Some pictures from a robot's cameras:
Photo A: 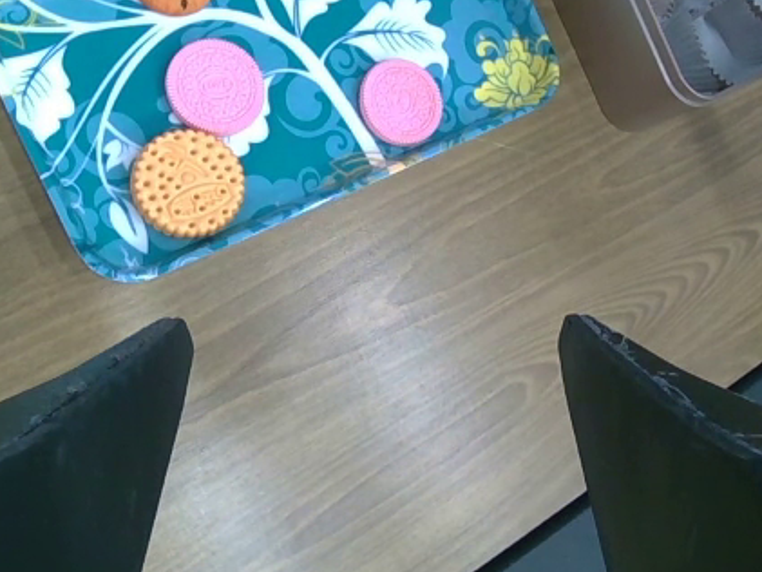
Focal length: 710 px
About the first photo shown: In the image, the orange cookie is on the left.
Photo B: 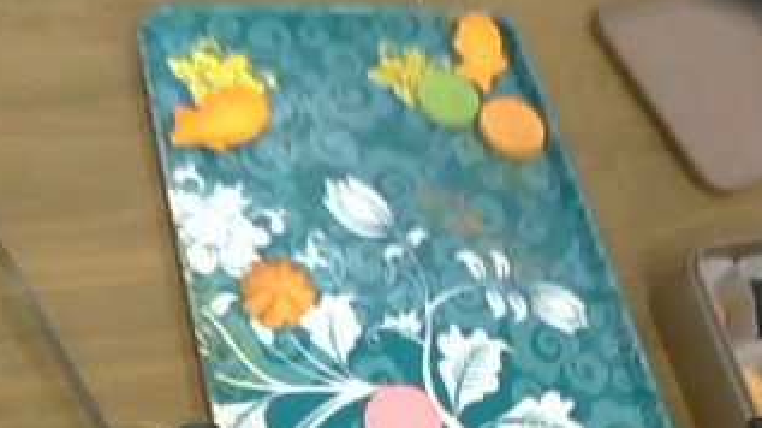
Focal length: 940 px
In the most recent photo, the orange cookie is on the right.
